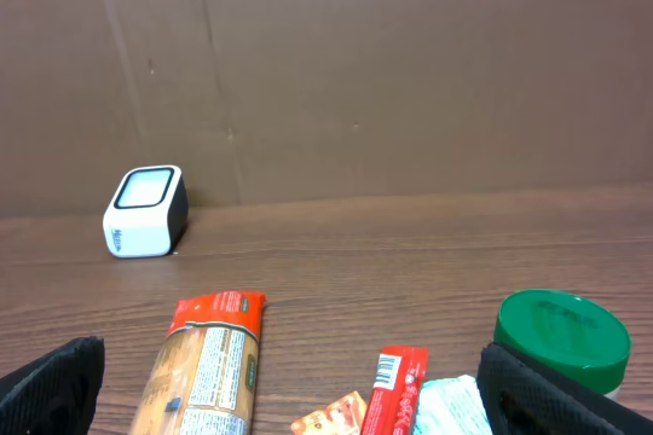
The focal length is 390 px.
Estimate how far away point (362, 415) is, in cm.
25.3
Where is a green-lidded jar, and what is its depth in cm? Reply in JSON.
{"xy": [555, 325], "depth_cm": 22.9}
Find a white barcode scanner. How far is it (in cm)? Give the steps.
Location: (144, 219)
Opposite edges: (107, 211), (188, 211)
Apparent size = 188 - 107 = 81 px
True size ≈ 10.9 cm
Depth = focal length × true size / apparent size = 390 × 10.9 / 81 = 52.5 cm
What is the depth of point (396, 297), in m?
0.396
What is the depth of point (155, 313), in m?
0.416
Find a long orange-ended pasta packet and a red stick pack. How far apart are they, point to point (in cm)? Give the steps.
Long orange-ended pasta packet: pixel (201, 387), depth ≈ 27.6 cm
Red stick pack: pixel (402, 363), depth ≈ 27.4 cm
Difference across the image ≈ 14.2 cm
Depth difference = 27.6 - 27.4 = 0.2 cm
Total distance = √(difference across the image² + depth difference²) = √(14.2² + 0.2²) = 14.2 cm
